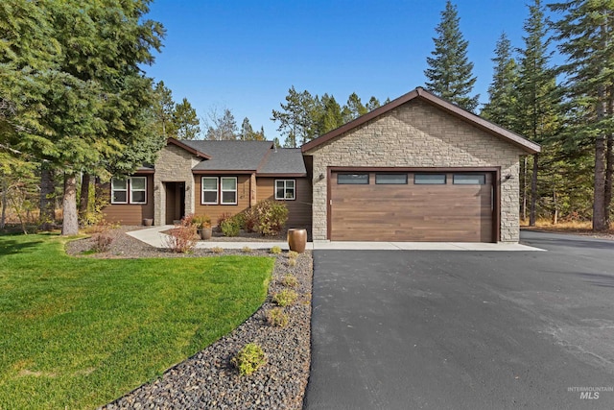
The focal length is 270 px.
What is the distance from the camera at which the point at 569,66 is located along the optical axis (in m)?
14.4

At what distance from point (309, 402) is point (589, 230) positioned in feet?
62.0

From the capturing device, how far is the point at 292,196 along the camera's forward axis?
594 inches

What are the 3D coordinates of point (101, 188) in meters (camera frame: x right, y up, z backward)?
(-11.10, 0.88, -14.62)

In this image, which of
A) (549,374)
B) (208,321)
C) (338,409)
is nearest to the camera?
(338,409)

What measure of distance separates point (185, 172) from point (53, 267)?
888 centimetres

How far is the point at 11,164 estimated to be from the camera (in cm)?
542

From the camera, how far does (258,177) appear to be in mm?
15094

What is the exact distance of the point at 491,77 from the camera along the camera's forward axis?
27656mm

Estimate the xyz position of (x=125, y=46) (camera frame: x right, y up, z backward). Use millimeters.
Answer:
(-7320, 6373, -10906)

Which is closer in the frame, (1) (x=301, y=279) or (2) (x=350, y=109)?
(1) (x=301, y=279)

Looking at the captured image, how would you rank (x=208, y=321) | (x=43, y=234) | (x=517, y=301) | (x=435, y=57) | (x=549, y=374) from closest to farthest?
(x=549, y=374)
(x=208, y=321)
(x=517, y=301)
(x=43, y=234)
(x=435, y=57)

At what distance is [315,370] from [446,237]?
8.88 meters

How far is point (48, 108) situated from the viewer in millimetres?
5938

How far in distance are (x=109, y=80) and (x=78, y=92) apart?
5877 millimetres

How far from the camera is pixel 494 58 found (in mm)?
27859

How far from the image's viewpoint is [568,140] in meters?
14.2

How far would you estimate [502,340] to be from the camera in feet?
10.4

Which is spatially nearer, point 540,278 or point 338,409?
point 338,409

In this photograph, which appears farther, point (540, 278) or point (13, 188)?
point (13, 188)

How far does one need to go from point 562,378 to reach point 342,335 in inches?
81.6

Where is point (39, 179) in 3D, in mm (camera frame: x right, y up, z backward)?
(-14125, 1369, -14320)

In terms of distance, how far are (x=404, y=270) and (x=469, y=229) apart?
5.27m
